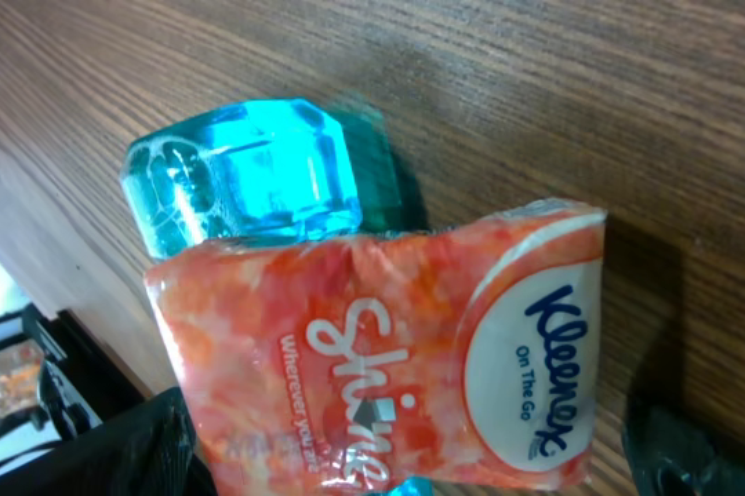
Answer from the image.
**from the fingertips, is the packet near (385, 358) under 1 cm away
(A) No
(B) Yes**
A

